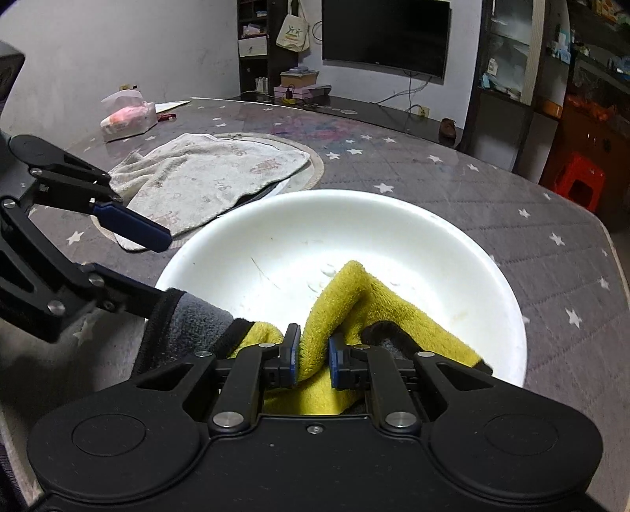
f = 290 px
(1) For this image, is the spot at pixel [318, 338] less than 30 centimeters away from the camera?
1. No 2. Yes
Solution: 2
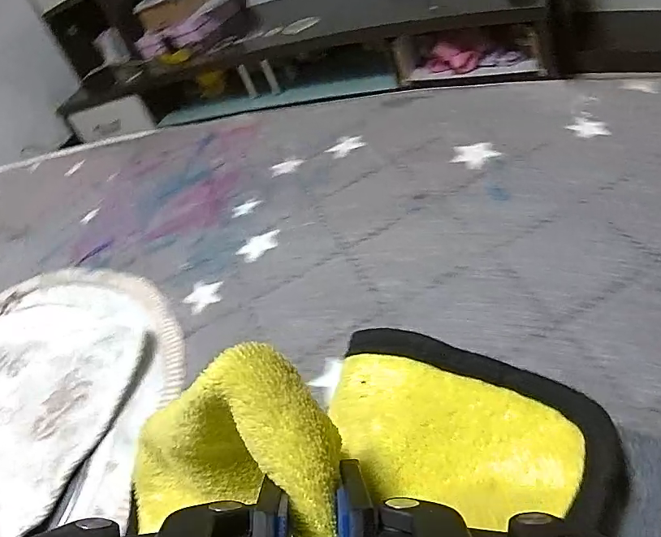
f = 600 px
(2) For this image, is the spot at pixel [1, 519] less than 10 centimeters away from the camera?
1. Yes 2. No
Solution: 2
